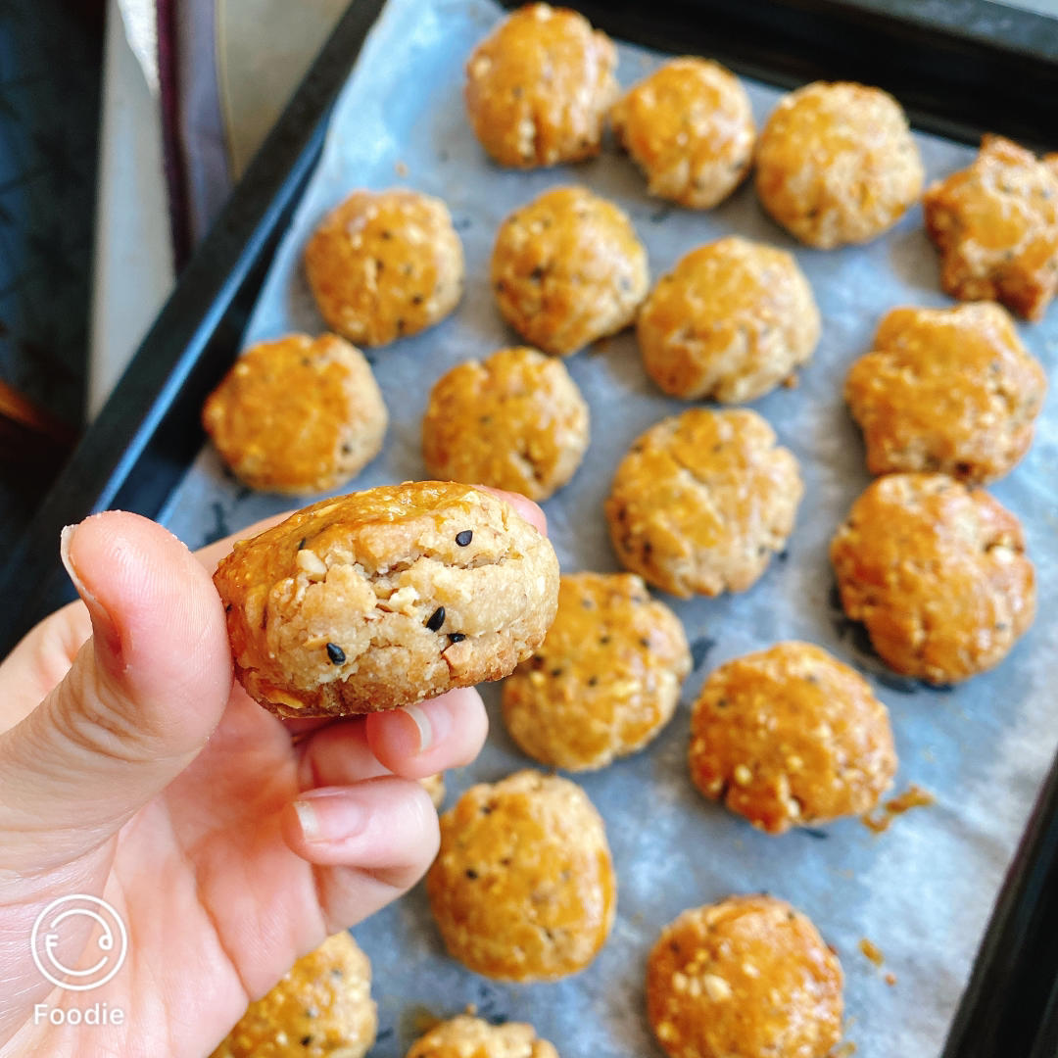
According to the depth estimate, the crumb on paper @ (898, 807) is 275 millimetres from the camera.
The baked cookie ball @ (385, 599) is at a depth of 169 millimetres.
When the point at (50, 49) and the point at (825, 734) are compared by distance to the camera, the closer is the point at (825, 734).
